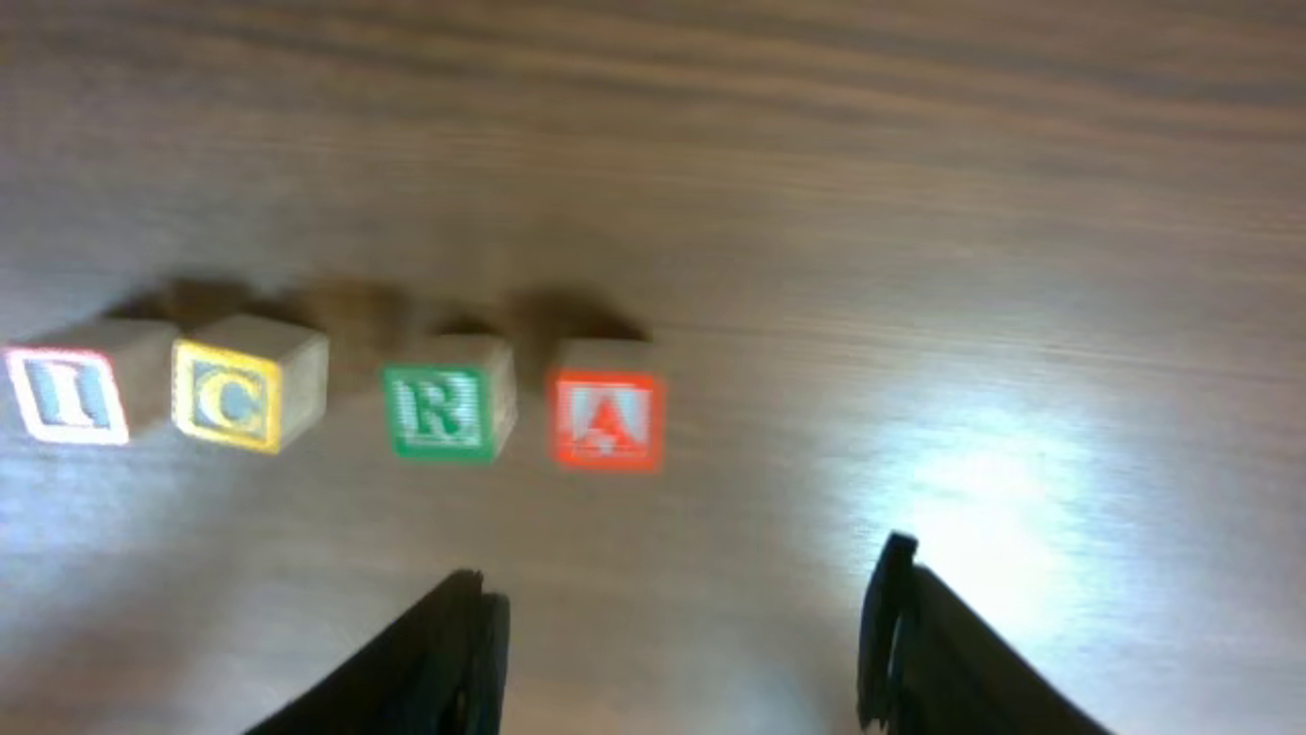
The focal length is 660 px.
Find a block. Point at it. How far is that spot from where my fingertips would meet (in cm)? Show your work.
Where the fingertips would meet: pixel (645, 608), depth ≈ 9.5 cm
Block: pixel (88, 370), depth ≈ 19.3 cm
Ahead = object depth - fingertip depth = 19.3 - 9.5 = 9.8 cm
Right of the fingertips ≈ -16.4 cm
Down from the fingertips ≈ -3.3 cm
Distance = √(ahead² + right² + down²) = √(9.8² + (-16.4)² + (-3.3)²) = 19.4 cm
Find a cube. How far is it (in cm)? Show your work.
Pixel: (451, 386)
Edges: (448, 335), (448, 460)
Size in pixels = 460 - 335 = 125 px
True size ≈ 3.9 cm
Distance from the camera = focal length · true size / size in pixels = 660 · 3.9 / 125 = 20.6 cm
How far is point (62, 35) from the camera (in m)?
0.189
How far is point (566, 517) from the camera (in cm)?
24.1
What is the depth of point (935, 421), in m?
0.227
